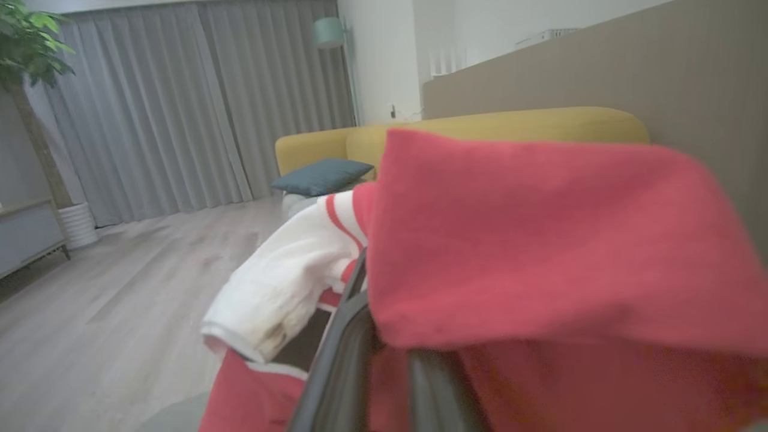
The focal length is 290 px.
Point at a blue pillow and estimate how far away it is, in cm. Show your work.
Position in the image: (321, 179)
Edge pixels: (285, 190), (365, 163)
Span in the image = √((365 − 285)² + (190 − 163)²) = 84 px
Real span ≈ 51.2 cm
Depth = focal length × real span / span in the image = 290 × 51.2 / 84 = 176.8 cm
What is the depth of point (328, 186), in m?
1.627
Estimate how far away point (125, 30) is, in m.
2.729
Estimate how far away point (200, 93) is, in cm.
306.9
